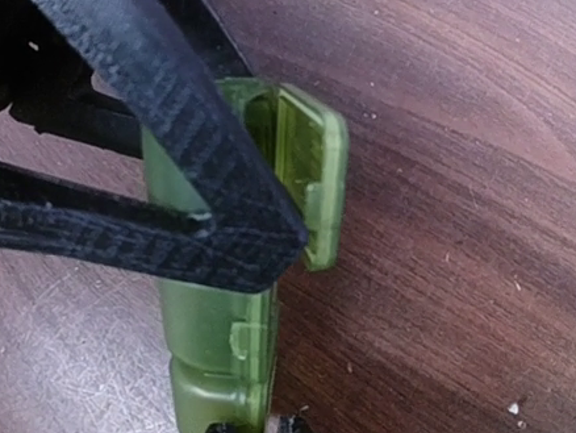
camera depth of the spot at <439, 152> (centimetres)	15.1
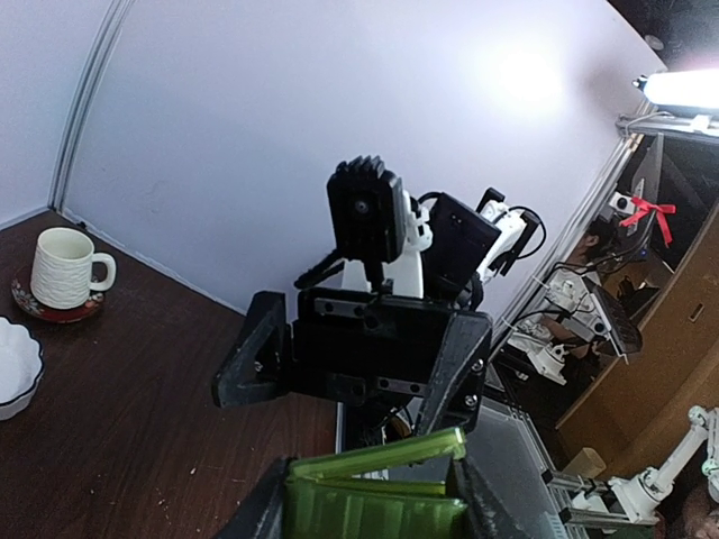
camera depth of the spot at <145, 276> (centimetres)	62.0
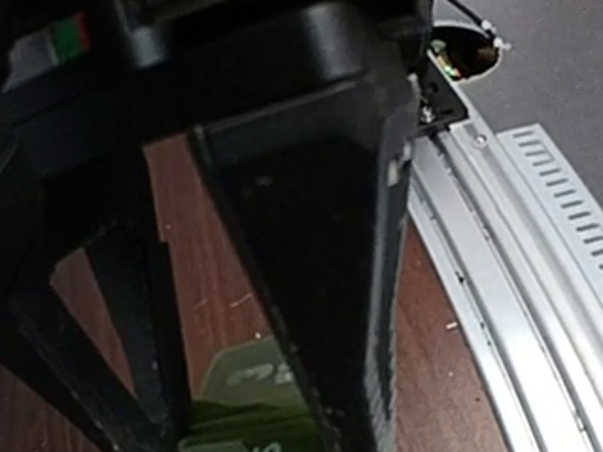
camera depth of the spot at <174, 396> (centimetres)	13.1
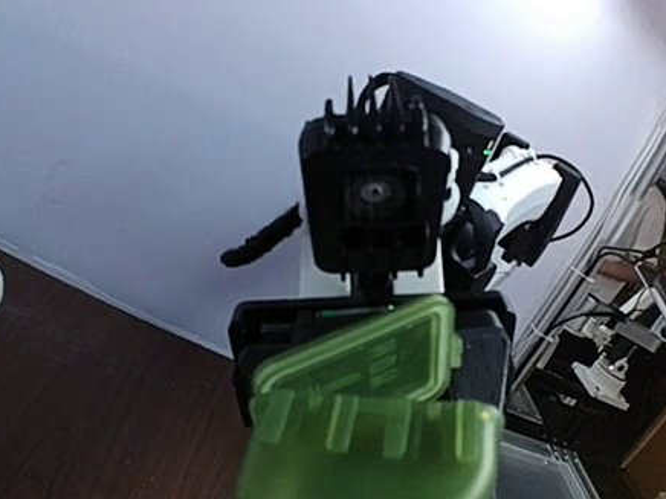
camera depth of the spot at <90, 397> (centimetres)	52.4
